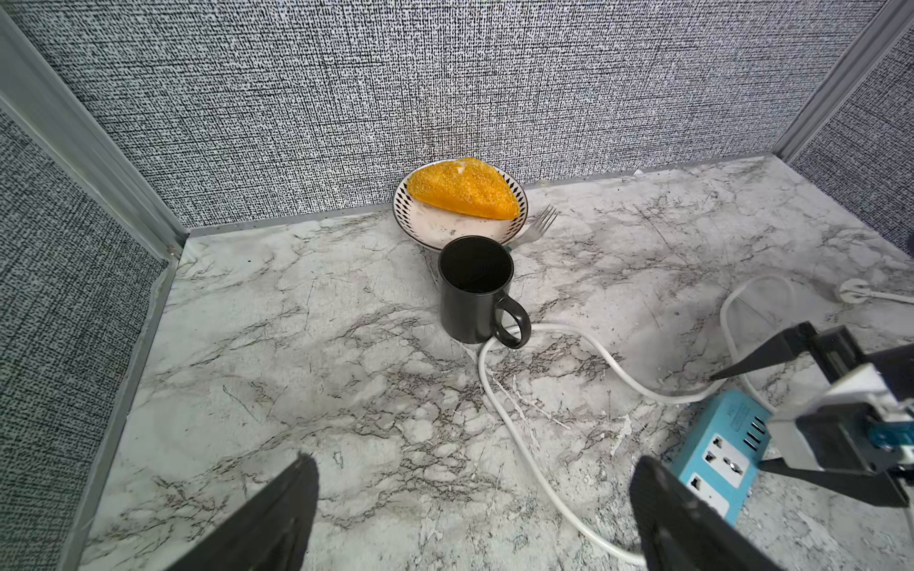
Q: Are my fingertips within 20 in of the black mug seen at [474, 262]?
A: yes
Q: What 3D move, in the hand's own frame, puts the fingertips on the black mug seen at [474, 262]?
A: The fingertips will meet the black mug seen at [474, 262] after a gripper-frame move of 0.9 cm to the right, 5.4 cm down and 28.6 cm forward.
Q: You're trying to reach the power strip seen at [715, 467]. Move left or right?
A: That's right.
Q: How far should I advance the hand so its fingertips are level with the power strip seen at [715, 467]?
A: Still 12.9 cm.
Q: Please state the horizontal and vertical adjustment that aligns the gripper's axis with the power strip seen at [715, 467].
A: Move the gripper 22.6 cm to the right and 17.8 cm down.
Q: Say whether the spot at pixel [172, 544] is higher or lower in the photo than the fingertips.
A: In the photo, the spot at pixel [172, 544] appears lower than the fingertips.
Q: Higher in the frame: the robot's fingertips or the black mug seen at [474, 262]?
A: In the frame, the black mug seen at [474, 262] appears higher than the robot's fingertips.
